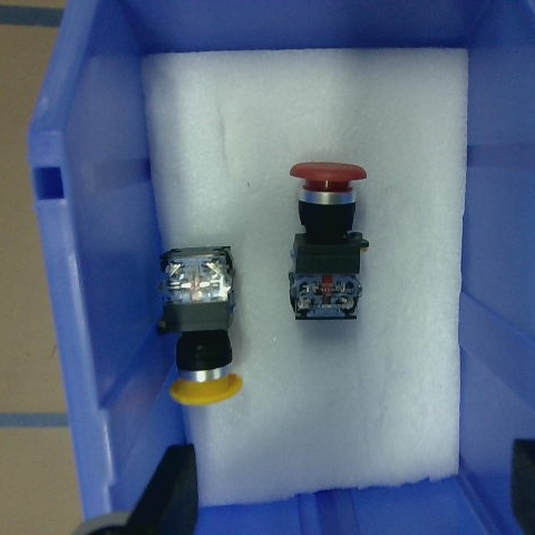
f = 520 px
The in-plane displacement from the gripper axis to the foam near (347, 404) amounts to 0.01 m right and 0.04 m down.
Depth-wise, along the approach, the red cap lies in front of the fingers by 0.10 m.
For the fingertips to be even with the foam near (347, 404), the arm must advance 0.14 m.
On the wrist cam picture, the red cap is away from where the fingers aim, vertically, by 0.09 m up.
